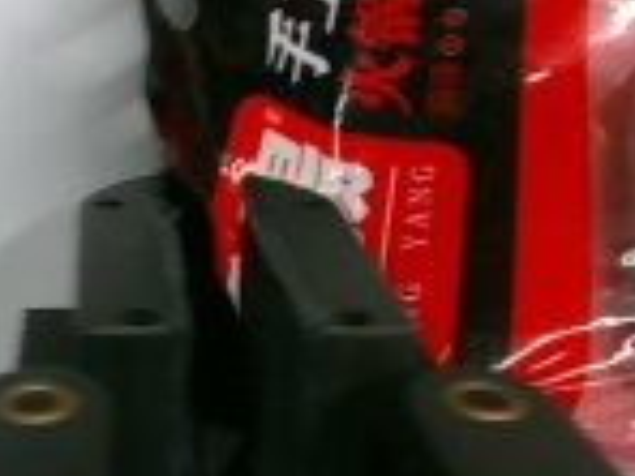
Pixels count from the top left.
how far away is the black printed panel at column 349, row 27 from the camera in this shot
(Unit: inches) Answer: Maybe 5.2 inches.
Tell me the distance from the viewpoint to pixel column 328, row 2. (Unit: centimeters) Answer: The depth is 13.3 centimeters.
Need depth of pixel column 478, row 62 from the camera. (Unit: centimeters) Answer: Roughly 13.3 centimeters.
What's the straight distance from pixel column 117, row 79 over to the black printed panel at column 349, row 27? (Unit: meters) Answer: Estimated: 0.032 meters.
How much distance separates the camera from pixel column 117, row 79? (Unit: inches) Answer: It's about 5.0 inches away.
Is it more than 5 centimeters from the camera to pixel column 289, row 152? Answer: Yes.
